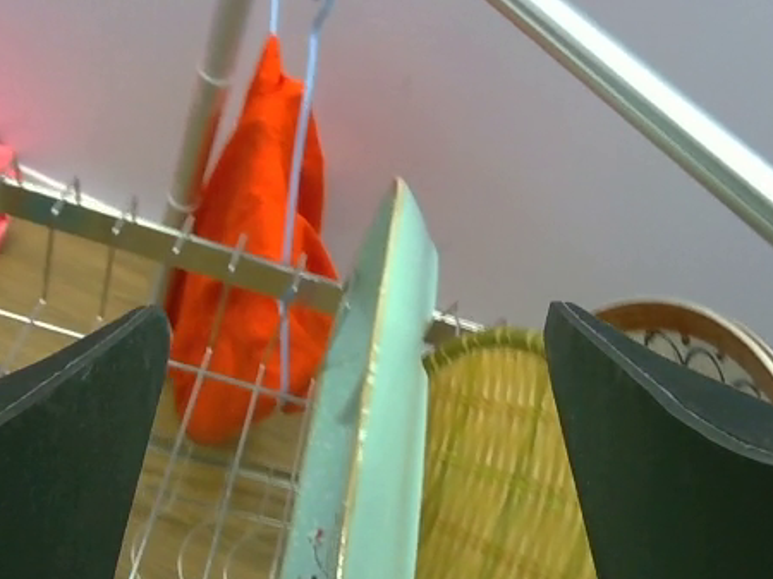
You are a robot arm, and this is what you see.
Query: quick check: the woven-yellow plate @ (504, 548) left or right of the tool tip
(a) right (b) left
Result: a
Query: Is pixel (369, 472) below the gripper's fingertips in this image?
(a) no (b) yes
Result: b
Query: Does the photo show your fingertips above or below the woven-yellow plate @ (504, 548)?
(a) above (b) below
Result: a
